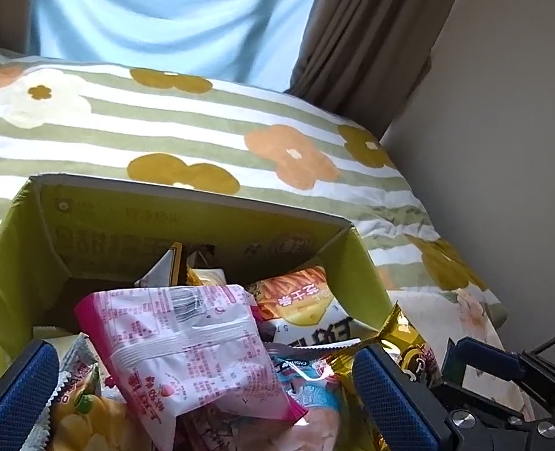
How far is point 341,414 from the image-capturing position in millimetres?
188

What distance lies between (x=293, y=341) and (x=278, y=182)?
2.222ft

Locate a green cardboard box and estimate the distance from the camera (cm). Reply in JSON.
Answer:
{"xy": [12, 261], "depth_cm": 19.1}

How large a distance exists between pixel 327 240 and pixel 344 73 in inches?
48.34

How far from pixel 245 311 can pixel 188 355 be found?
0.04 m

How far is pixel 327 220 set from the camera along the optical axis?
344 millimetres

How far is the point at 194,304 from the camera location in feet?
0.61

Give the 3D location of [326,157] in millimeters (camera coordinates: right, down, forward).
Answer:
(157, -214, 1092)

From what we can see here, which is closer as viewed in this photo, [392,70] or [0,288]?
[0,288]

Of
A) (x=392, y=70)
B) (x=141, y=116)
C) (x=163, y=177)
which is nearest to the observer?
(x=163, y=177)

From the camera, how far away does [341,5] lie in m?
1.13

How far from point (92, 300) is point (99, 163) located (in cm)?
60.4

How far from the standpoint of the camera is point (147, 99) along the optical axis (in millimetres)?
907

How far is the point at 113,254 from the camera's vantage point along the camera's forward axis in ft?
0.96

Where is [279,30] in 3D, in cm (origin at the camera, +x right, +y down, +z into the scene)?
(4.4, -82.8, 133.4)

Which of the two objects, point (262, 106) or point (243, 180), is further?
point (262, 106)

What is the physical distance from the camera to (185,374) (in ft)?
0.49

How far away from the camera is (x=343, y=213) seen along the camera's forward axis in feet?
3.10
